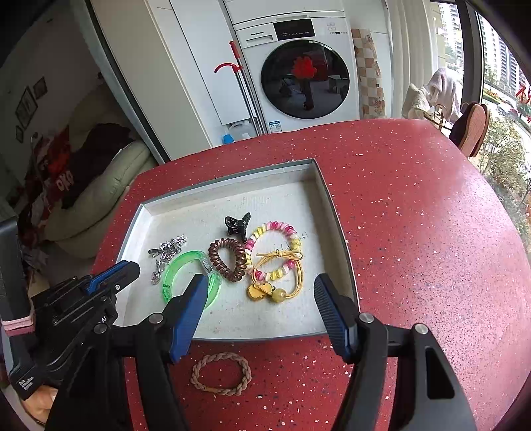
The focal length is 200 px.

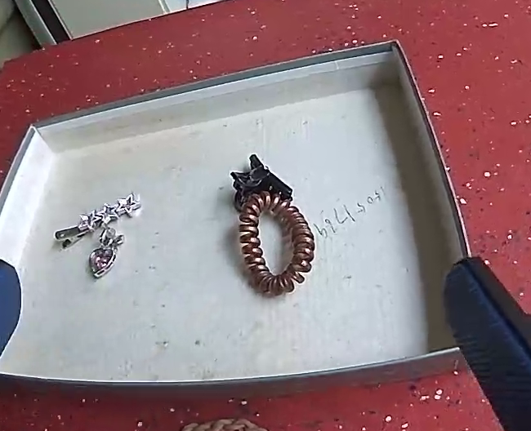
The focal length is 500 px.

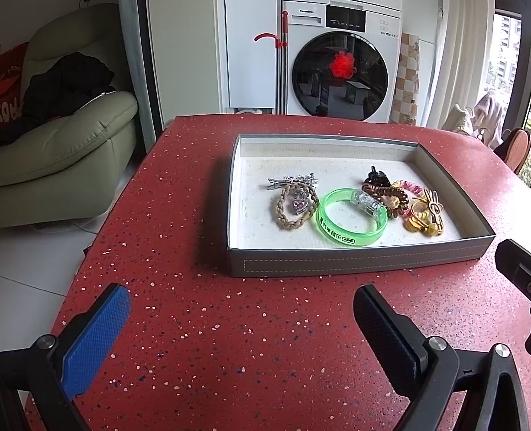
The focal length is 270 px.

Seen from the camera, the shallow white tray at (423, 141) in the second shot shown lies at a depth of 11 inches.
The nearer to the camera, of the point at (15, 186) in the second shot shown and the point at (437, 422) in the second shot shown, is the point at (437, 422) in the second shot shown.
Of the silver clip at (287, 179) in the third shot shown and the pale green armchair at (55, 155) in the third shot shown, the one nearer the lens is the silver clip.
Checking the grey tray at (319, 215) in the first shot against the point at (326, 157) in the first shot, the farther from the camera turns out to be the point at (326, 157) in the first shot.
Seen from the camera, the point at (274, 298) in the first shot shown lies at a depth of 7 inches.
